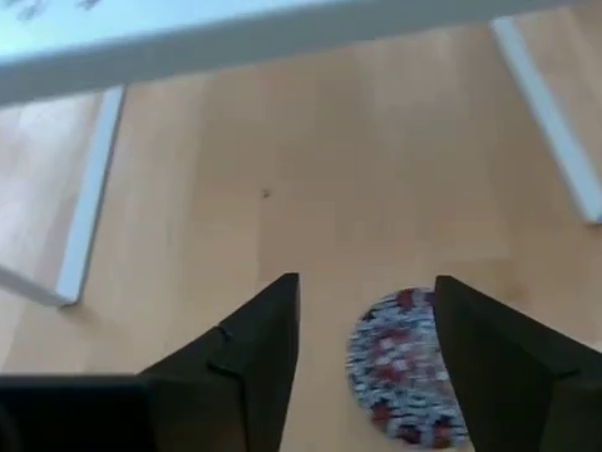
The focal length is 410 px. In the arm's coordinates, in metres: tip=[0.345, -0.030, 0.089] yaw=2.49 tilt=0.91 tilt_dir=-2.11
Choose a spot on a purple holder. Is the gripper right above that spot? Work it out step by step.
Purple holder: pixel (404, 364)
Going straight down, the gripper lands at: (380, 352)
Gap right in the image ≈ 0.009 m
Gap up in the image ≈ -0.006 m
Image right, in the arm's axes = (cos(yaw), sin(yaw)) = (cos(2.49), sin(2.49)) = (-0.795, 0.606)
Image up, in the arm's axes = (-sin(yaw), cos(yaw)) = (-0.606, -0.795)
Move = gap right · image right + gap up · image up = 0.009 · (-0.795, 0.606) + (-0.006) · (-0.606, -0.795) = (-0.004, 0.010) m
New position = tip + move = (0.345, -0.030) + (-0.004, 0.010) = (0.341, -0.020) m
Length of the move = √((-0.004)² + 0.010²) = 0.011 m
Lined up (within 0.02 m)? 0.011 < 0.02, so yes
